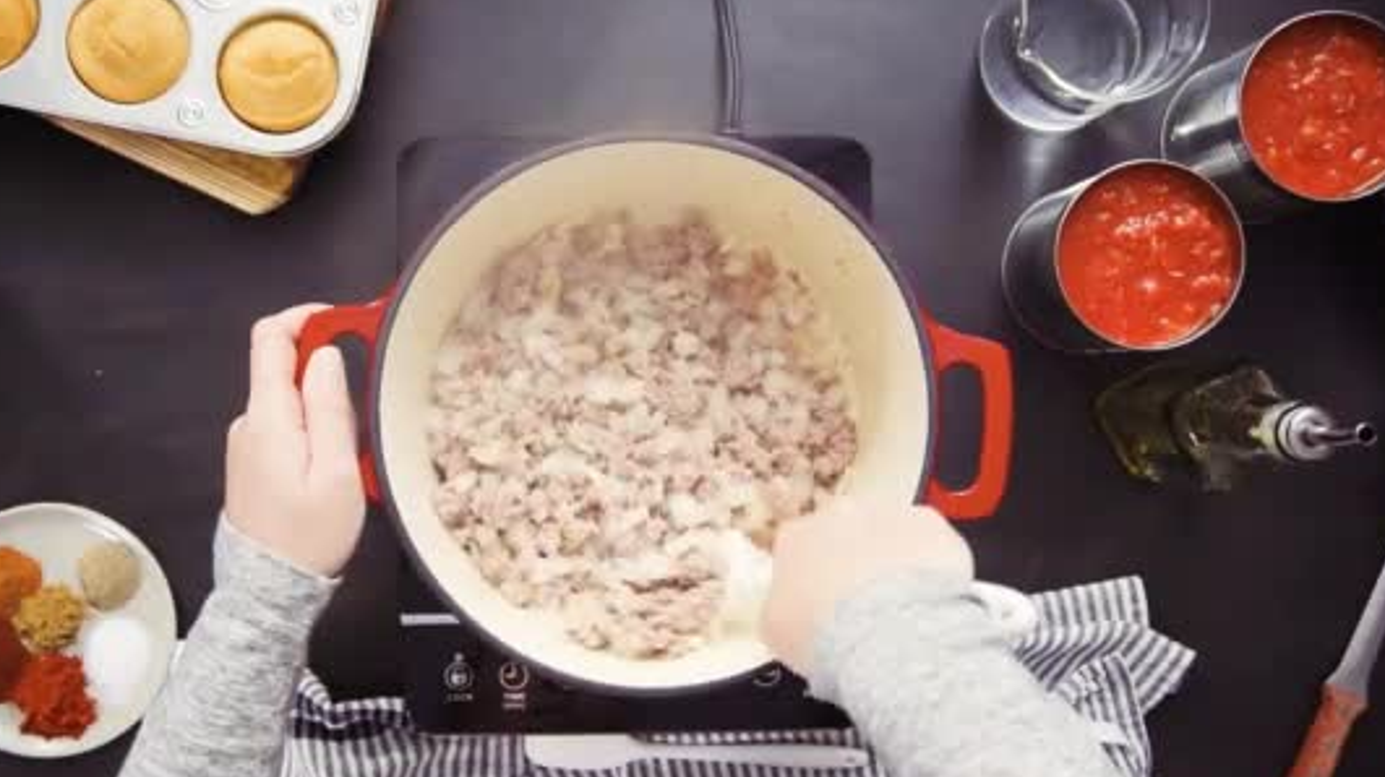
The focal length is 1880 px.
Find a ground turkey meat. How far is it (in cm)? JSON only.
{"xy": [632, 423], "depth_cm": 97.0}
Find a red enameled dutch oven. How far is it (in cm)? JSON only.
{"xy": [739, 215], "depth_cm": 96.4}
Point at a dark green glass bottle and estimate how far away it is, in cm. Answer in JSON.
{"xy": [1214, 423], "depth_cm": 103.1}
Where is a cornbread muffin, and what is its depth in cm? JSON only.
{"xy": [129, 43], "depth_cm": 100.2}
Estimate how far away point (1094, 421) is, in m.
1.076
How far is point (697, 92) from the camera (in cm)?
107.0
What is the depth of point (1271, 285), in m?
1.082
